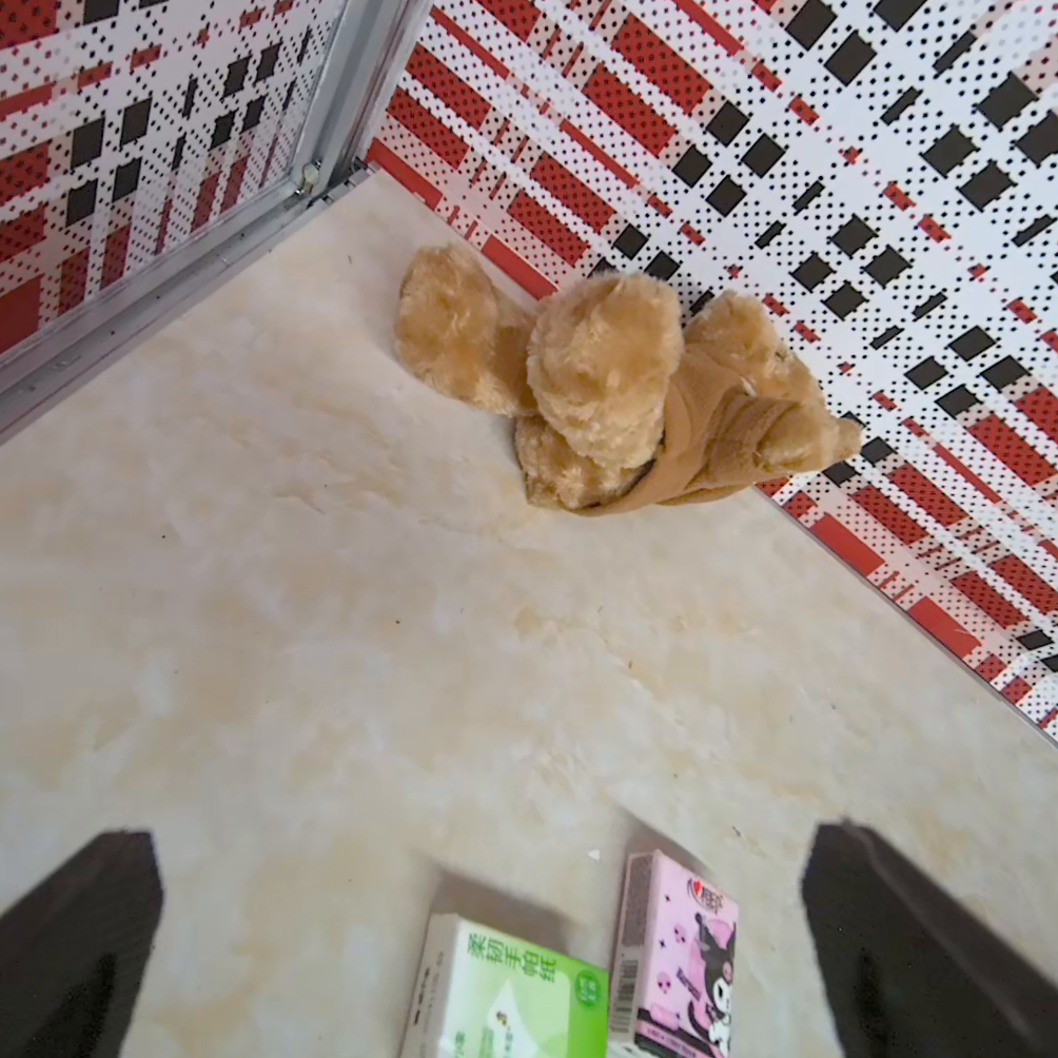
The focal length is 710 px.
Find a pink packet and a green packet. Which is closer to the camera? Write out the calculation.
Pink packet: at (679, 978), depth ≈ 30.6 cm
Green packet: at (504, 1017), depth ≈ 26.4 cm
Comparison: 26.4 < 30.6
Closer to the camera: green packet
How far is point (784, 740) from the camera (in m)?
0.45
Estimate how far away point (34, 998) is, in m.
0.07
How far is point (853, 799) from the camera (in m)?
0.45
